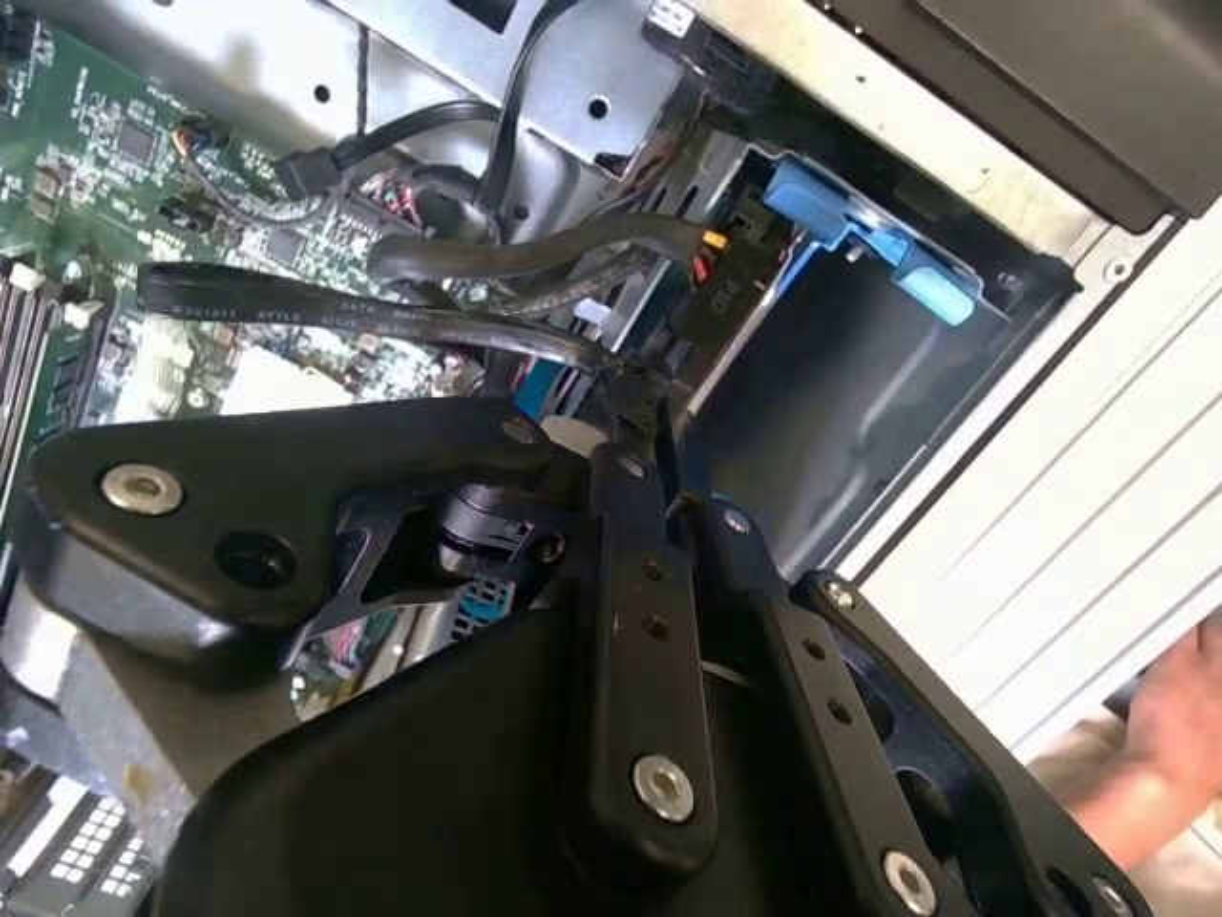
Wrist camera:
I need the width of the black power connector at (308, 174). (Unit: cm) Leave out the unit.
1.9
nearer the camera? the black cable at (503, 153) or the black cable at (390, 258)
black cable at (390, 258)
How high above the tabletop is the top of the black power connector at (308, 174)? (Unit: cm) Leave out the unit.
4.2
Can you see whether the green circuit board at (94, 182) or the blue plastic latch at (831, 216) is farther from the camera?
green circuit board
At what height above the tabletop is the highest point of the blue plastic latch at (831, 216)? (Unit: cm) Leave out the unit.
15.7
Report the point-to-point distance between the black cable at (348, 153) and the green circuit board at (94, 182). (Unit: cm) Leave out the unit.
10.4
